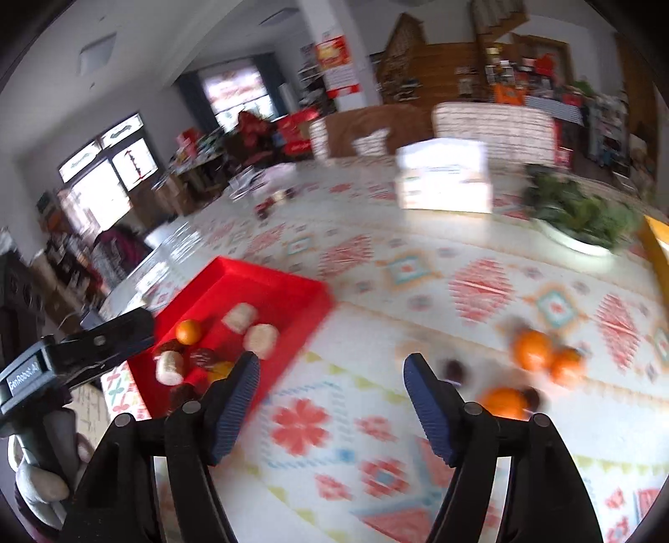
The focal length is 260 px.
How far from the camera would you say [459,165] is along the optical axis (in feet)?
1.043

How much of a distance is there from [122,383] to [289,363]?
1.018ft

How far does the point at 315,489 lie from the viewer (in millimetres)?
150

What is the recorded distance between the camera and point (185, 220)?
344.6 cm

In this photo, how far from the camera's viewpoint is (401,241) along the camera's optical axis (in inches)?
13.11

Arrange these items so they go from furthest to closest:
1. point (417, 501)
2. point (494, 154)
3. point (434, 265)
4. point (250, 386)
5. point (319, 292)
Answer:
point (494, 154) → point (434, 265) → point (319, 292) → point (417, 501) → point (250, 386)

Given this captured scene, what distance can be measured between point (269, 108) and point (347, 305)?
7003 mm

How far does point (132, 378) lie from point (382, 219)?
0.427 metres

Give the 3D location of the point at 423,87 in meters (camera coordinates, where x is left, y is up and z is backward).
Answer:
(-1.286, 2.789, -2.564)

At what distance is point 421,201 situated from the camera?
35.7cm

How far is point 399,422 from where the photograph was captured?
0.570 feet

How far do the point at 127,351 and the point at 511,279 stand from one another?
13.05 inches

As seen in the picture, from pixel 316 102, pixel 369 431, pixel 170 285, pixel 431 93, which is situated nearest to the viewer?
pixel 369 431

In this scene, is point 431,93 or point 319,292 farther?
point 431,93

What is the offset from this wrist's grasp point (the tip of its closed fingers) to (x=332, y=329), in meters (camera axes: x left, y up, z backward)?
(-0.001, -0.006, -0.132)

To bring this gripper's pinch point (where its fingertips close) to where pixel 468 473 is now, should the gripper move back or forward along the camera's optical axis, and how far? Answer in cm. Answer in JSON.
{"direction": "back", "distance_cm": 8.6}

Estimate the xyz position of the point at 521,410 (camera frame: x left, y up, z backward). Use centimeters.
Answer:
(-12.8, -8.2, -12.2)

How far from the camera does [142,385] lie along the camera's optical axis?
25.4cm

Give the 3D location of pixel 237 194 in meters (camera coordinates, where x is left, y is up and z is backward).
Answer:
(0.300, 0.303, -0.751)

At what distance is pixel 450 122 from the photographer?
62.7cm

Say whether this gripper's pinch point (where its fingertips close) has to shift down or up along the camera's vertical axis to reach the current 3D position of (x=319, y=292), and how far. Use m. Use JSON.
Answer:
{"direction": "up", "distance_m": 0.032}

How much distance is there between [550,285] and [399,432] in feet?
0.734

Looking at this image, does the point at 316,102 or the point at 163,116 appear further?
the point at 163,116

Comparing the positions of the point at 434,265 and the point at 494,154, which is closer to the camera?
the point at 434,265

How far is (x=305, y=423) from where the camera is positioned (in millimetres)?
195

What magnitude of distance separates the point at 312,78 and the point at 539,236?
23.171 ft

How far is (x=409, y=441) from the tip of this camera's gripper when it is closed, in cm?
10.1
